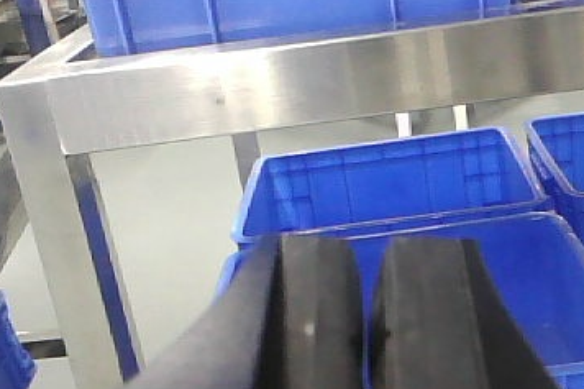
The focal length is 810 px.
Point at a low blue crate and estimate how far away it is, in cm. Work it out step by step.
Location: (451, 176)
Edge pixels: (242, 203), (529, 167)
Apparent size = sqrt((529 - 242)**2 + (203 - 167)**2) = 289 px
Real size ~ 44.6 cm
Distance from the camera = focal length * real size / apparent size = 810 * 44.6 / 289 = 125.0 cm
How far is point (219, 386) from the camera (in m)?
0.077
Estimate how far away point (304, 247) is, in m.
0.115
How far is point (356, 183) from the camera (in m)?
1.345
